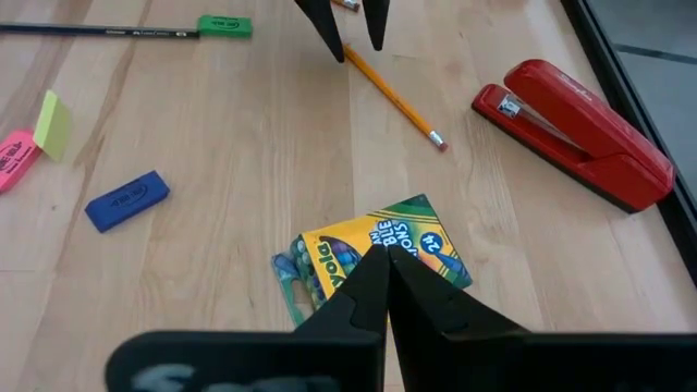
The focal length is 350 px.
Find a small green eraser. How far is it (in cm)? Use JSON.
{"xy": [216, 26], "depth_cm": 32.6}
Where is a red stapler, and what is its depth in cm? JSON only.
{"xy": [552, 114], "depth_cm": 30.6}
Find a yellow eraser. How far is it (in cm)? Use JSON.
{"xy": [51, 132], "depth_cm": 24.2}
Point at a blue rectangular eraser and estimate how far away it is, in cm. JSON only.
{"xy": [144, 192], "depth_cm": 24.3}
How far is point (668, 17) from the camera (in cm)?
226.0
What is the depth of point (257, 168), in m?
0.274
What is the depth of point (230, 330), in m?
0.220
